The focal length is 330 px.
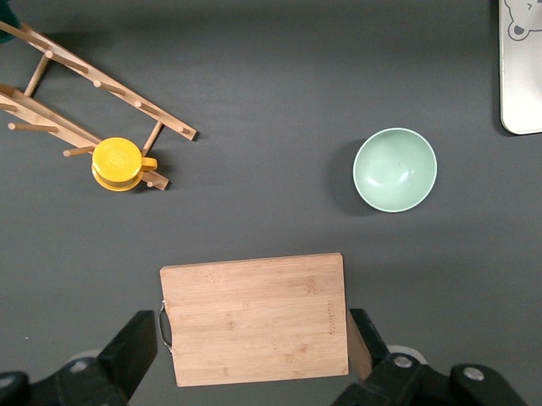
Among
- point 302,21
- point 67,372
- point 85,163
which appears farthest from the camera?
point 85,163

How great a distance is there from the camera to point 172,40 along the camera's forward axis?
1.809 ft

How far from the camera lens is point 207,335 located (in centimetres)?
61.3

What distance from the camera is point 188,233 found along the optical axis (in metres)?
0.598

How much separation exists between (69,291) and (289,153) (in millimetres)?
486

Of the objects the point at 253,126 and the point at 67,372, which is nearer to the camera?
the point at 67,372

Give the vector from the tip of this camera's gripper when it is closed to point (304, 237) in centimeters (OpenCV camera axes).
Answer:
(6.6, -0.7, 43.3)

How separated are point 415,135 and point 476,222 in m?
0.209

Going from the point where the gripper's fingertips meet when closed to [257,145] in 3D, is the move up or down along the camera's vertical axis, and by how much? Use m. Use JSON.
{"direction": "up", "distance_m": 0.169}

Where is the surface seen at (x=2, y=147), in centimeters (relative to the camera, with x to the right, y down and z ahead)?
(-48.2, -10.5, 57.8)

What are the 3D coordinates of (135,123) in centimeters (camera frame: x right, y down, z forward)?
(-24.0, -14.6, 57.0)

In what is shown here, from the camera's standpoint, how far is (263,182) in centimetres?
58.4

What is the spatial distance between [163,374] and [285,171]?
1.510 ft

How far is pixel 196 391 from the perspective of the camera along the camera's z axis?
642 millimetres

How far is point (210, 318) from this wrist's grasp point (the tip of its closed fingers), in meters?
0.479

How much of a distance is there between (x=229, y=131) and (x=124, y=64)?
212 mm

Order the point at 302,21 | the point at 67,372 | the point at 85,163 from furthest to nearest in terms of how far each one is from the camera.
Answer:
1. the point at 85,163
2. the point at 302,21
3. the point at 67,372

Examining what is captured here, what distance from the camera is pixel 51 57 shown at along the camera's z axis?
1.472ft

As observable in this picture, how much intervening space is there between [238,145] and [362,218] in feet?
0.840

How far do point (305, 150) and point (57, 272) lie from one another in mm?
514

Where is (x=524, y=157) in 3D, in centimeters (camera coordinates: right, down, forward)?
(44.4, -8.7, 57.5)

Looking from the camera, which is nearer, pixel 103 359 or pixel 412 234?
pixel 103 359

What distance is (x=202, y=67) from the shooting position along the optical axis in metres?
0.557

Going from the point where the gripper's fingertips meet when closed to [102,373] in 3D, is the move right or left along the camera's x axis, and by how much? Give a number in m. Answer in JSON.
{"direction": "left", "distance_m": 0.043}

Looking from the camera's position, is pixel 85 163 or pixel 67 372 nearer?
pixel 67 372

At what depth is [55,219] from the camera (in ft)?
1.956

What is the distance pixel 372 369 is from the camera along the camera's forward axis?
0.374 feet
